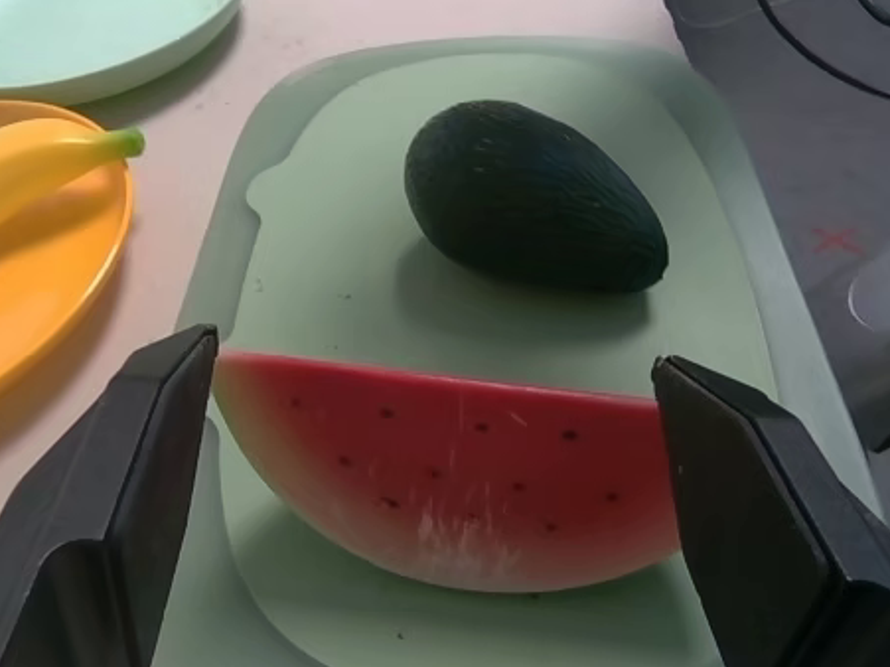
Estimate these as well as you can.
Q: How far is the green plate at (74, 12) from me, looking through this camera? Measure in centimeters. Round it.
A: ~45 centimeters
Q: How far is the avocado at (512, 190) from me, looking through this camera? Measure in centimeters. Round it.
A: ~23 centimeters
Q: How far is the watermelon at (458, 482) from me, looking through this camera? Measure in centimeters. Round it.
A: ~17 centimeters
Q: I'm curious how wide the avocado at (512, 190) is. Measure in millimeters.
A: ~49 millimeters
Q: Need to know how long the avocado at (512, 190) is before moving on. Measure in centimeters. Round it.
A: ~9 centimeters
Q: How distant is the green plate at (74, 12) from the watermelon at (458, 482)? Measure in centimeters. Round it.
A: ~40 centimeters
